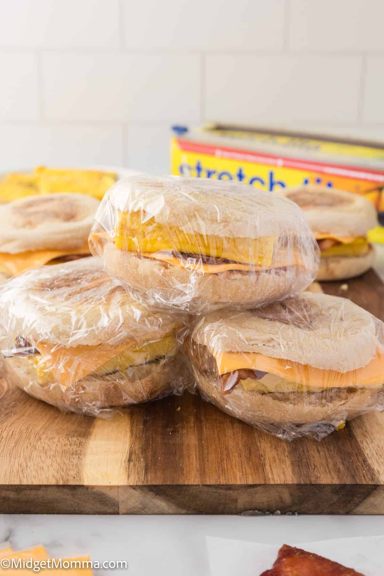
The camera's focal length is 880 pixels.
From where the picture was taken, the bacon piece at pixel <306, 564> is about 0.36 meters away.
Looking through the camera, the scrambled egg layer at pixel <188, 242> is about 0.41 meters away.
